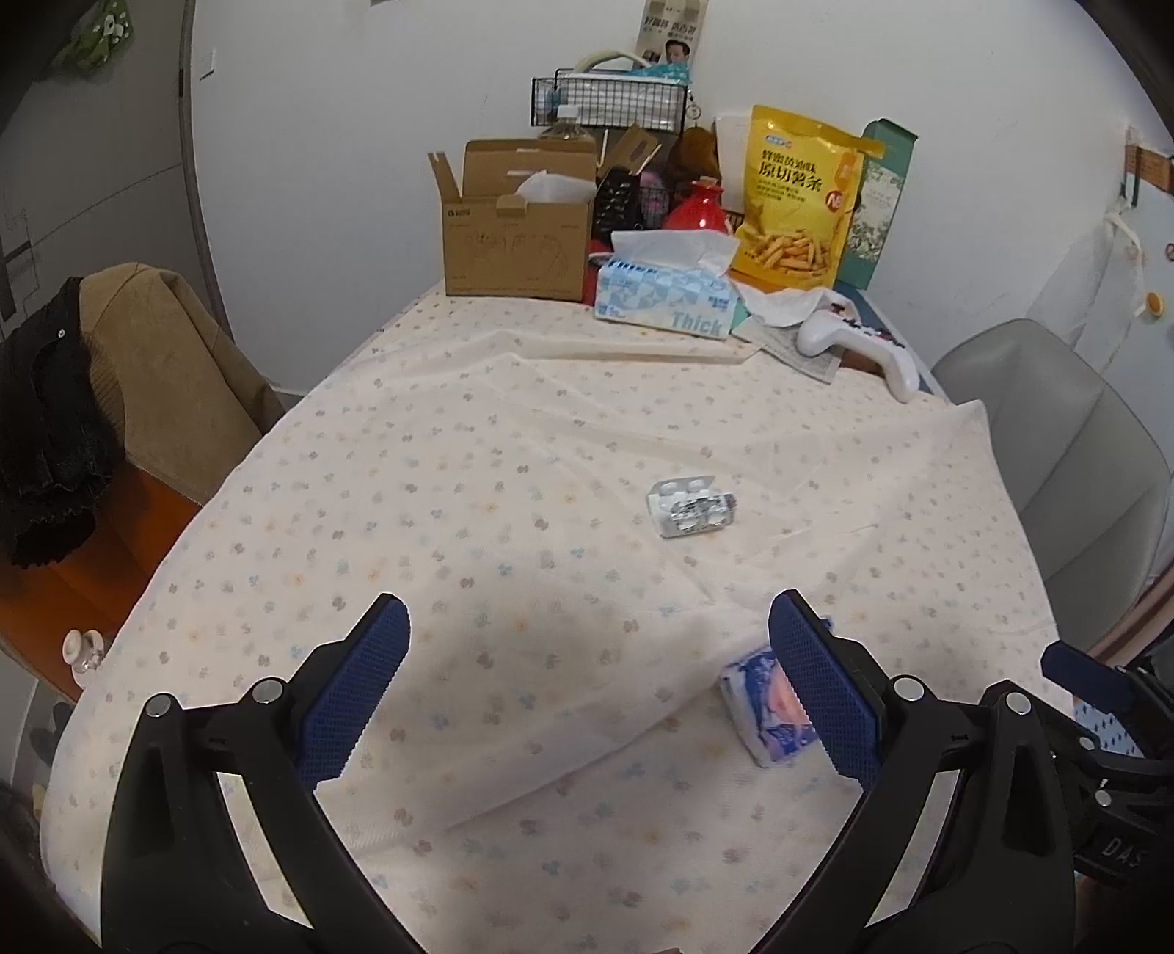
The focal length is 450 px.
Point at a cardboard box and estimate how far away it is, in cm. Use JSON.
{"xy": [514, 243], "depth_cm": 43.4}
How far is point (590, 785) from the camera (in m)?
0.16
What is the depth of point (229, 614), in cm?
18.8
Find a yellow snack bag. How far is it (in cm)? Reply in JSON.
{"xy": [797, 199], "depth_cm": 52.9}
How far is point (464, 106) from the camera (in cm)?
68.4
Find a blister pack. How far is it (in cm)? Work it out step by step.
Location: (692, 507)
Endpoints: (649, 513), (734, 496)
Apparent span = √((734 - 649)² + (513 - 496)²) = 87 px
Physical span ≈ 5.1 cm
Distance from the camera = focal length × physical span / apparent span = 450 × 5.1 / 87 = 26.4 cm
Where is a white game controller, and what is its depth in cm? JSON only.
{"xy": [859, 346], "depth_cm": 42.5}
